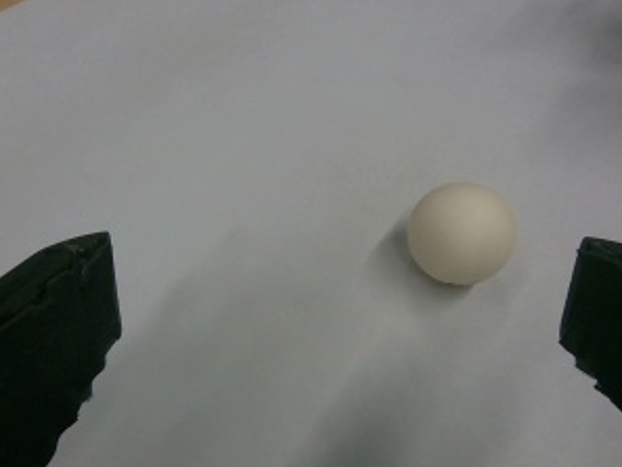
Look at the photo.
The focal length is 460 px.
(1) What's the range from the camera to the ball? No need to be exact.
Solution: I'd say 6 in.
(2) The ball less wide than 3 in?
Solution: Yes.
